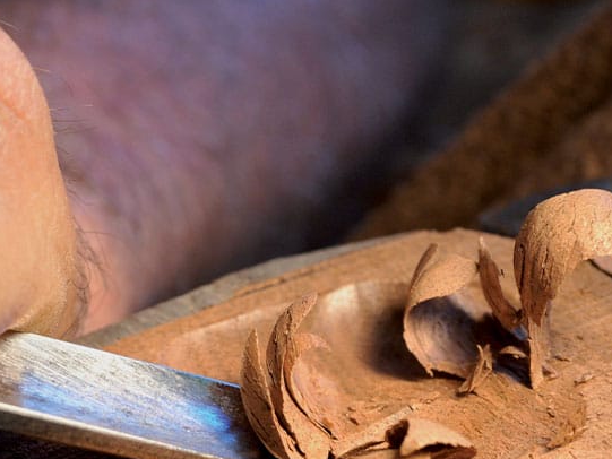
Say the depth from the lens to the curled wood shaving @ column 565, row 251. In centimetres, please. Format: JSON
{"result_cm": 28.9}
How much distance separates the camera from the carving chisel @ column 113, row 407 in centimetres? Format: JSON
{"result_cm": 28.4}
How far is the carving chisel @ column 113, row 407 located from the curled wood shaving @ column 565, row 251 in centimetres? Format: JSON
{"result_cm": 7.2}
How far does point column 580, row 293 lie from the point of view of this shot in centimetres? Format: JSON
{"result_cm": 32.2}
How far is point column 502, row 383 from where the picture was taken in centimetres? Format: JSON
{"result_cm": 30.3}
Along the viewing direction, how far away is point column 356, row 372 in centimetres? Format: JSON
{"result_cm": 31.7}
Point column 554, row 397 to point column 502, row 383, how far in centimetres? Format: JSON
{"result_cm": 1.0}
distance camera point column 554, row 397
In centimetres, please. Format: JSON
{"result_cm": 29.7}
